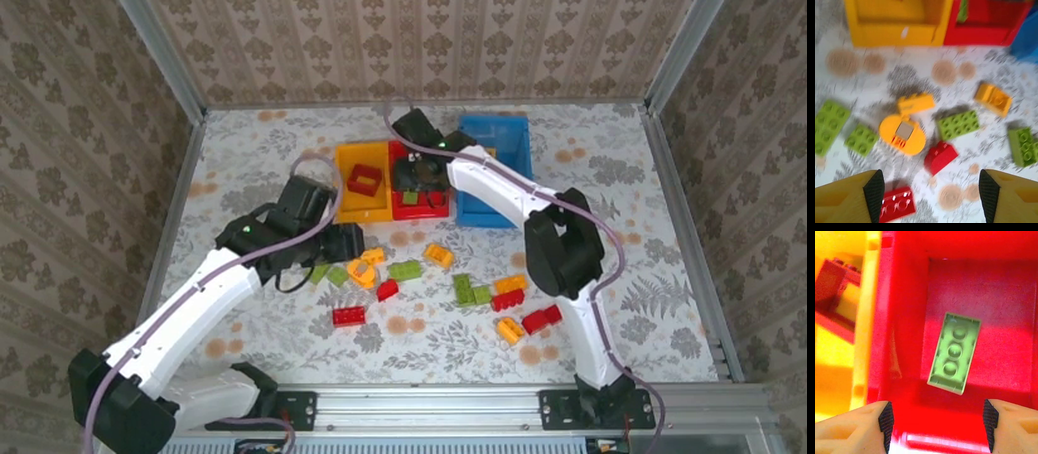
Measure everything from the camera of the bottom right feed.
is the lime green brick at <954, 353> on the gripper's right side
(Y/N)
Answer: Y
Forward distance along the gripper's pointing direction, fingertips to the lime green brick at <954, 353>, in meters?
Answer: Approx. 0.075 meters
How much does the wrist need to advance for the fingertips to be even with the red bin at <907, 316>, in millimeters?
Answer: Approx. 64 millimeters
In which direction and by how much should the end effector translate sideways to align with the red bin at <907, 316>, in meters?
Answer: Left: 0.021 meters
